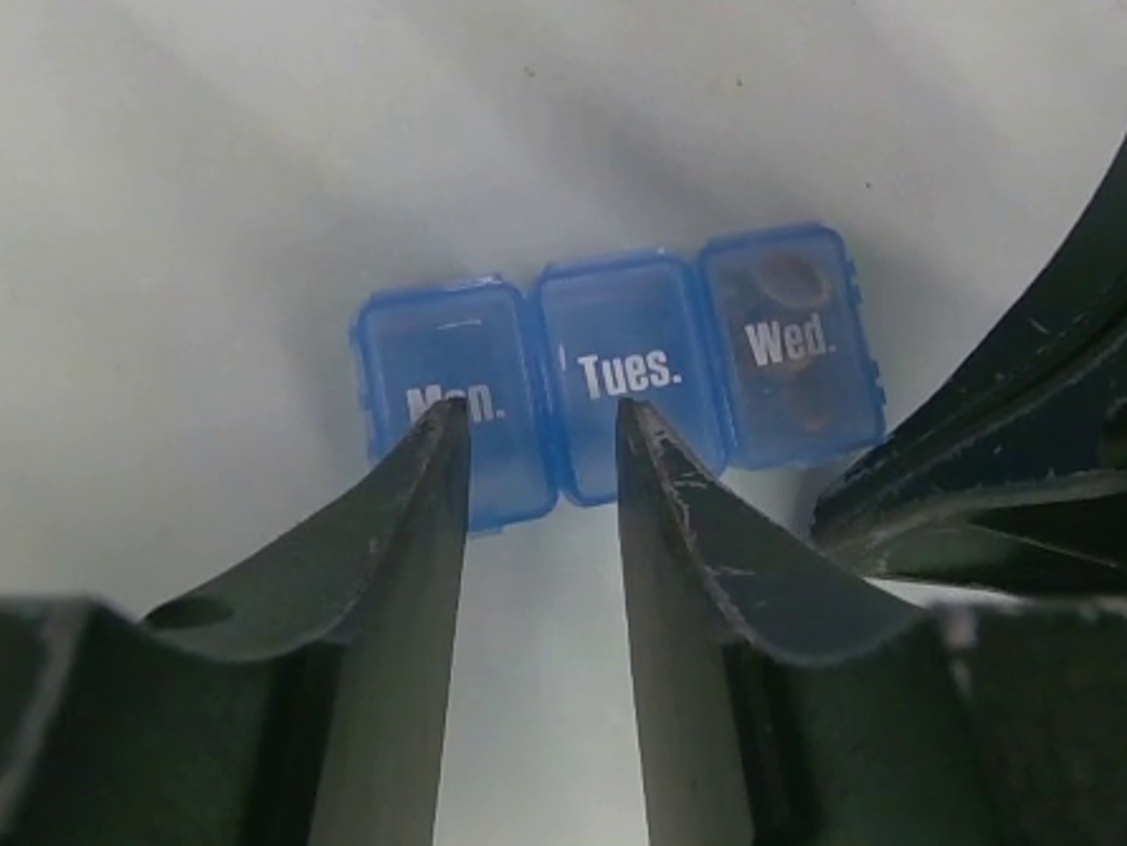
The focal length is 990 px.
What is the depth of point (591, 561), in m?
0.174
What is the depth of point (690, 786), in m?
0.072
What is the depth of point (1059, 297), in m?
0.130
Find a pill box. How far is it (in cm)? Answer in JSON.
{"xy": [619, 320], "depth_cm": 16.1}
